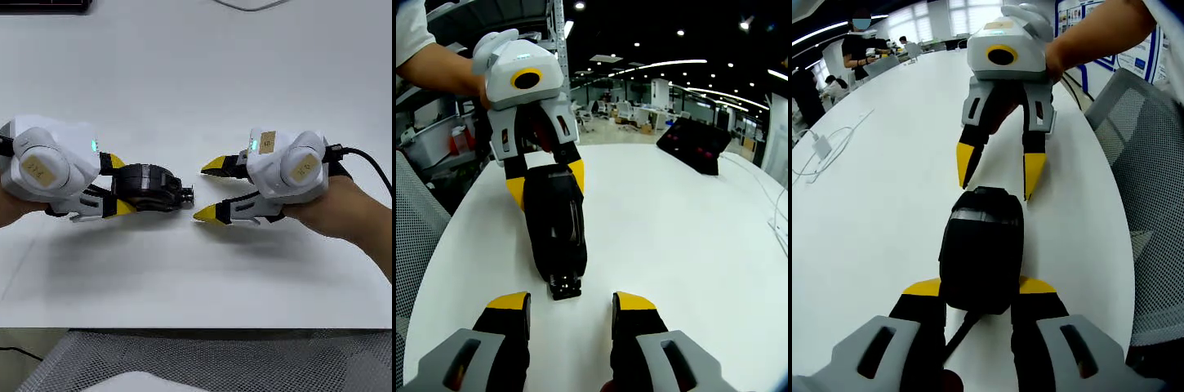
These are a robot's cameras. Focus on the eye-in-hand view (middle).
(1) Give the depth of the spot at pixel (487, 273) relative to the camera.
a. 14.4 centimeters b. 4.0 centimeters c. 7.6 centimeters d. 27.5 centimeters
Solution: a. 14.4 centimeters
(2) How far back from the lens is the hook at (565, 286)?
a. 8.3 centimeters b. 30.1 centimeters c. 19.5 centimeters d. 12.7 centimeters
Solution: d. 12.7 centimeters
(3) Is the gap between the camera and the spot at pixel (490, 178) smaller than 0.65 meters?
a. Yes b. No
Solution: a. Yes
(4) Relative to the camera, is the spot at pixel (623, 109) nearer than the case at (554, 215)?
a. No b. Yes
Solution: a. No
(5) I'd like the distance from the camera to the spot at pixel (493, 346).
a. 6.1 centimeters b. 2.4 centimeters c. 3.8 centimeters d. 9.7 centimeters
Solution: c. 3.8 centimeters
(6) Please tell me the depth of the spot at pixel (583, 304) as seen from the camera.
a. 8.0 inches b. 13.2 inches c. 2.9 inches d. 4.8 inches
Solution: d. 4.8 inches
